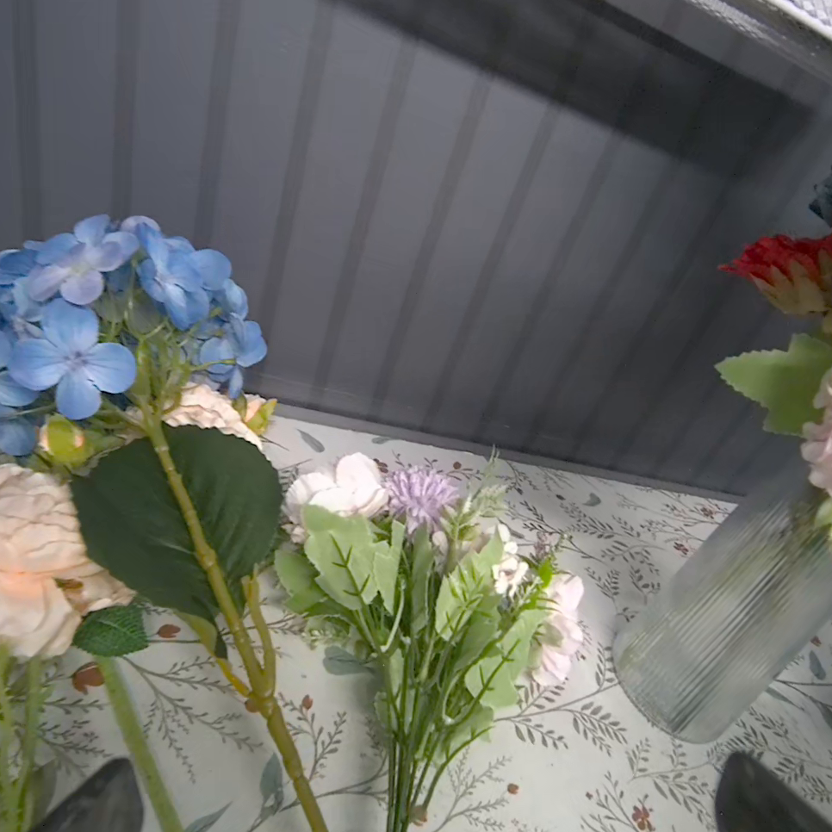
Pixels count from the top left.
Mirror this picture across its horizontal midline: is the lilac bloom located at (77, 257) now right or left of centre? left
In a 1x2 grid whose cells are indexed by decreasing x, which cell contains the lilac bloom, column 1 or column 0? column 1
